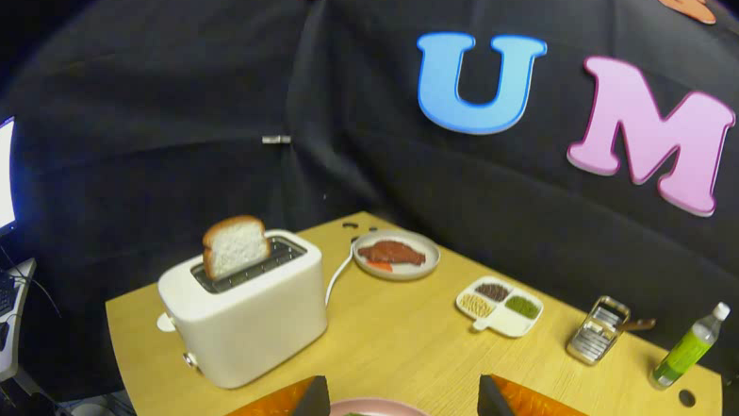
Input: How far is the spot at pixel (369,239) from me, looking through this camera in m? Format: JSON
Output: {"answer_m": 0.754}
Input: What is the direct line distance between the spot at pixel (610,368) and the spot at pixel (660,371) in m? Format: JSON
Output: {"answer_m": 0.109}
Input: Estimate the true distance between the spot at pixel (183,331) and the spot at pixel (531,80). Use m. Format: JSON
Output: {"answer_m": 0.781}
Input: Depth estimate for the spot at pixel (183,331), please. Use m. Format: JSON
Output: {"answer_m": 0.276}
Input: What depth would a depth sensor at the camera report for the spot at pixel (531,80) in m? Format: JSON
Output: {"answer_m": 0.557}
